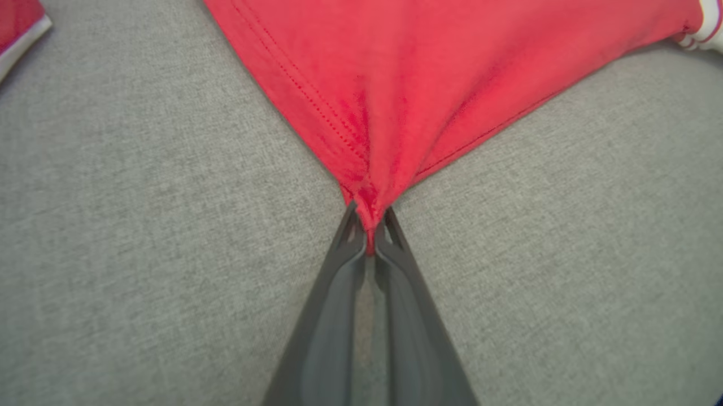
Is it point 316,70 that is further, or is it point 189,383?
point 316,70

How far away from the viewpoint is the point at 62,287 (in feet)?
0.255

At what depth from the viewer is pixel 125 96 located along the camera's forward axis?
10.9 cm

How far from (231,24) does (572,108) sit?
0.170m

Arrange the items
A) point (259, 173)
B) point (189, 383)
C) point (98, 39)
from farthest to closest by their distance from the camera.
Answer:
point (98, 39), point (259, 173), point (189, 383)

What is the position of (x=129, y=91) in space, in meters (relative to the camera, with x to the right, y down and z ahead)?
(-0.096, -0.042, 0.110)

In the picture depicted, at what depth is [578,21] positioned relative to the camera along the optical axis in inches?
6.14

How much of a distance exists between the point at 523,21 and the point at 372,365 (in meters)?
0.184

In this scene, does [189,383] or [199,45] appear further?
[199,45]

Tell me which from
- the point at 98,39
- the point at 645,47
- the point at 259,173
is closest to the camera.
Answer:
the point at 259,173

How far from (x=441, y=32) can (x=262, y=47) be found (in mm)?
87

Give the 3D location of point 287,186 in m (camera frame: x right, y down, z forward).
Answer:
(-0.026, -0.003, 0.099)

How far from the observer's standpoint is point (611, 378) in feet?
0.299

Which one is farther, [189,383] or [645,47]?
[645,47]

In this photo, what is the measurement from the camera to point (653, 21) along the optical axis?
6.42 inches

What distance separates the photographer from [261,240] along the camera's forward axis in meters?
0.091

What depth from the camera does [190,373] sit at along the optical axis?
2.92 inches

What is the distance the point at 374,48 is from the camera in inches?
4.86

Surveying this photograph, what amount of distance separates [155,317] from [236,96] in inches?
3.38

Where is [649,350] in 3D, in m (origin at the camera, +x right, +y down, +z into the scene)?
(0.109, 0.060, 0.097)

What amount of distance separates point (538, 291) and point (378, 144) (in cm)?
7.9

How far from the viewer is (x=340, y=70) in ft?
0.393

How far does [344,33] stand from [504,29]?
0.087 meters
